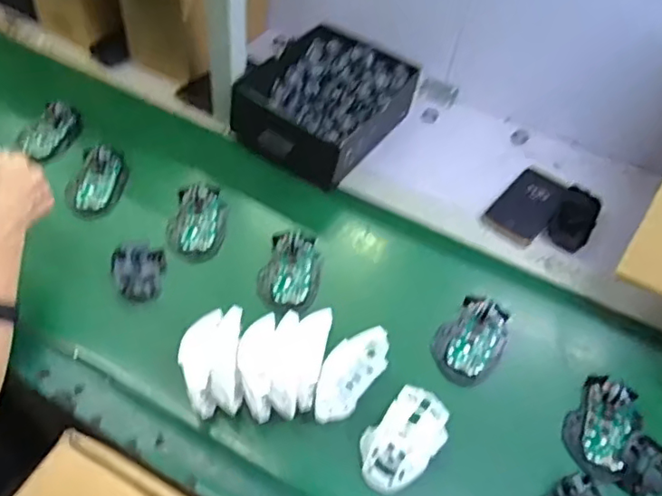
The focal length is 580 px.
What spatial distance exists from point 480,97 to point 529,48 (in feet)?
0.325

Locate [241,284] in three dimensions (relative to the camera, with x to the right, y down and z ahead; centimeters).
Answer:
(-11.8, 4.8, 75.7)

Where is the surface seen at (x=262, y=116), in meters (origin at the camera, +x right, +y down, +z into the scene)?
(-0.094, -0.177, 0.789)

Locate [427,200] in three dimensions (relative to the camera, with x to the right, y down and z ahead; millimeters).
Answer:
(137, -67, 846)

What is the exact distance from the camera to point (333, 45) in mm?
917

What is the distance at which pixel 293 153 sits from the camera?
792mm

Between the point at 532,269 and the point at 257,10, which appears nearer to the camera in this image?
the point at 532,269

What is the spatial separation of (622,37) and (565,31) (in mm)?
76

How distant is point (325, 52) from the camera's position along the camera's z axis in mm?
917

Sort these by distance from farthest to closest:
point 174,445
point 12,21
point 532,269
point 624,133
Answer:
point 12,21 > point 624,133 > point 532,269 > point 174,445

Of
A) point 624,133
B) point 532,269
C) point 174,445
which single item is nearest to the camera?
point 174,445

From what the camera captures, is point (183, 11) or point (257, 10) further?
point (257, 10)

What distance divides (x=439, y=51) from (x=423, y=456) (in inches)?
26.03

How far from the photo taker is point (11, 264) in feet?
1.910

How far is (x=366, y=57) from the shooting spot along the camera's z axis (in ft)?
2.991

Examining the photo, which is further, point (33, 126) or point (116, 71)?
point (116, 71)

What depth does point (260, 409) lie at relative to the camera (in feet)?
1.908

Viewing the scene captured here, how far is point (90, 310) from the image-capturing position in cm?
68.0

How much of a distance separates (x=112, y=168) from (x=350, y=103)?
0.359 m

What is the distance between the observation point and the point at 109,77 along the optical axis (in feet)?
3.100

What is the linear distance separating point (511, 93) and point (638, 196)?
244 mm

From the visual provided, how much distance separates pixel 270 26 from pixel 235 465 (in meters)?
0.785

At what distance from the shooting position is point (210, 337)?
1.940 ft
